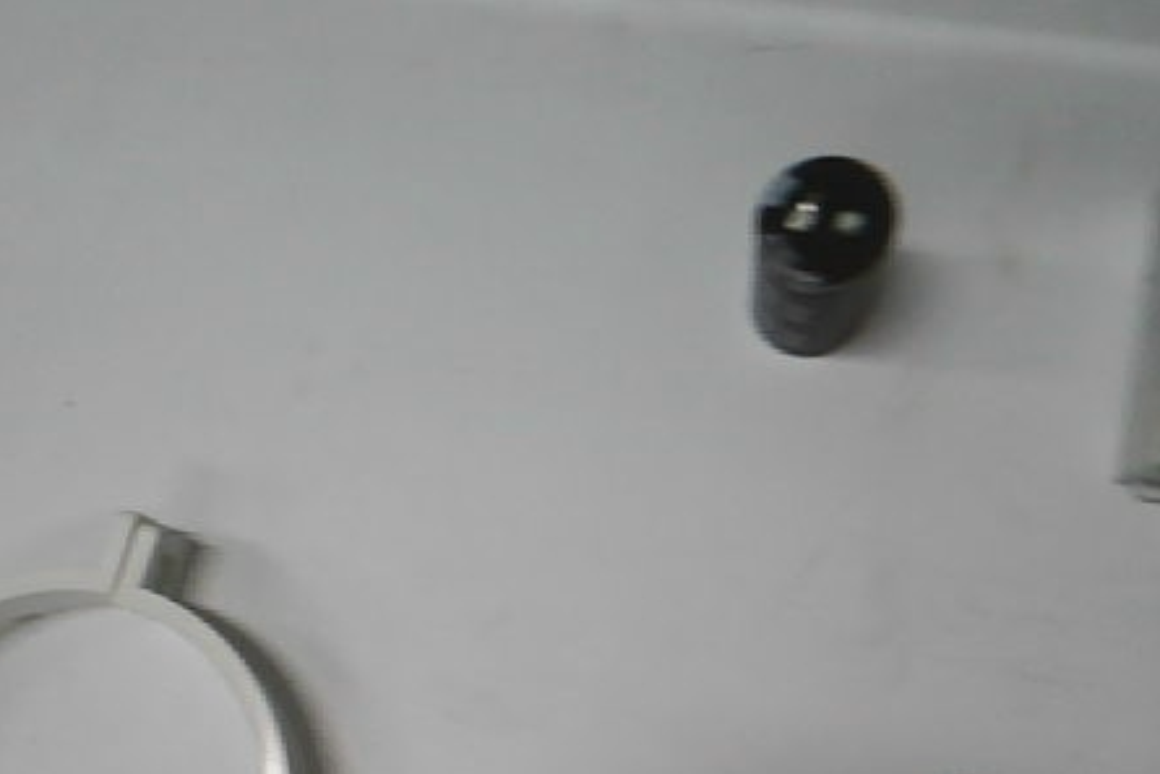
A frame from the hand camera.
A gripper closing on the black cylinder at <825, 225> needs an opening of about 0.027 meters.
